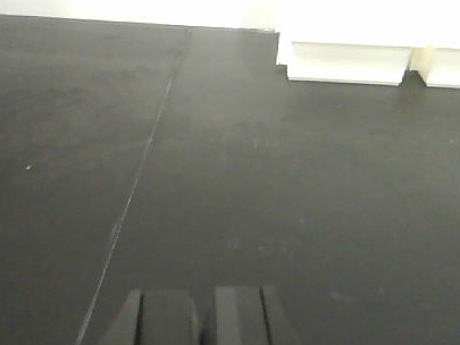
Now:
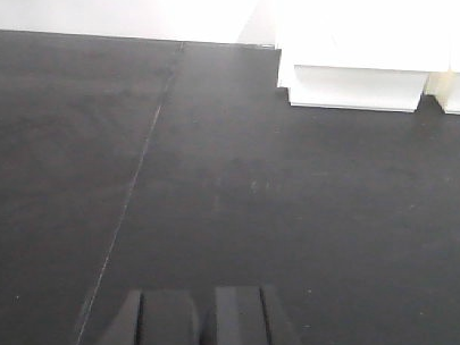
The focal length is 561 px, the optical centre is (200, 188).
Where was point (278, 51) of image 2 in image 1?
[277, 34]
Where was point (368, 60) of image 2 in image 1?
[357, 37]
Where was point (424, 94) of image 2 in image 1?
[408, 70]
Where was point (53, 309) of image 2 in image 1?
[87, 232]
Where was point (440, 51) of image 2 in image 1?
[422, 29]
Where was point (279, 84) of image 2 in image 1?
[279, 62]
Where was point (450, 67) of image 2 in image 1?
[431, 43]
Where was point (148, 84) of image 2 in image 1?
[159, 62]
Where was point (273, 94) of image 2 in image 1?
[273, 71]
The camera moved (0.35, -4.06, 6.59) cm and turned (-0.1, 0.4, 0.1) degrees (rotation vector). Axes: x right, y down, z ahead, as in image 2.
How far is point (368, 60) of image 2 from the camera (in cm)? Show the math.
Match in image 1: (357, 37)
Lens distortion: small
With the camera's turn undone = (357, 37) rotated by (0.1, -0.4, -0.1) degrees = (353, 36)
Disparity in y = 36 − 60 = -24 px
Pixels from centre = 36 − 188 = -152 px
Depth = (focal length × move down − pixels from centre × move ahead) / disparity = (561 × (-4.06) − (-152) × 6.59) / (-24) = (-2277.66 − (-1001.68)) / (-24) = -1275.98 / (-24) = 53.2 cm
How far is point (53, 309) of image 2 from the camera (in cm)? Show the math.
Match in image 1: (87, 232)
Lens distortion: small
With the camera's turn undone = (87, 232) rotated by (0.1, -0.4, -0.1) degrees = (83, 231)
Disparity in y = 231 − 309 = -78 px
Pixels from centre = 231 − 188 = 43 px
Depth = (focal length × move down − pixels from centre × move ahead) / disparity = (561 × (-4.06) − 43 × 6.59) / (-78) = (-2277.66 − 283.37) / (-78) = -2561.03 / (-78) = 32.8 cm
